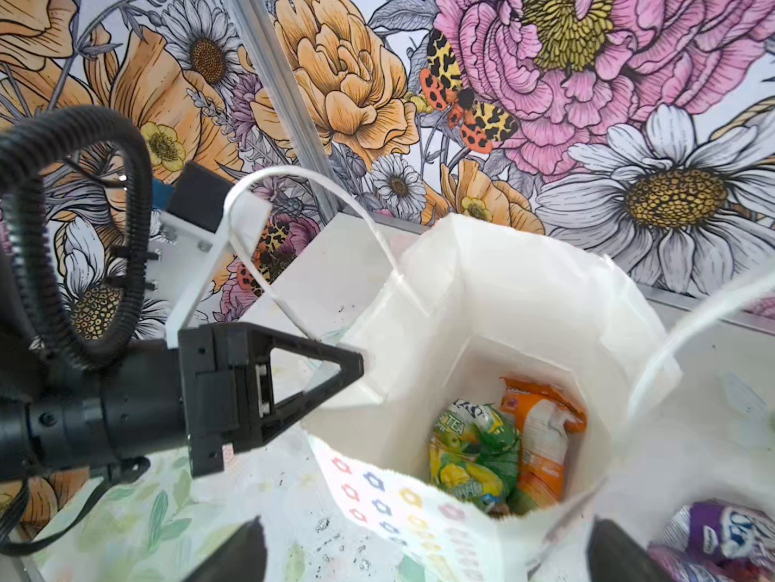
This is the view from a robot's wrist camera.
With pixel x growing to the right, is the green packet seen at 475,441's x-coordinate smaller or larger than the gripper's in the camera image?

Larger

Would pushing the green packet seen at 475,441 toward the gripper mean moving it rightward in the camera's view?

No

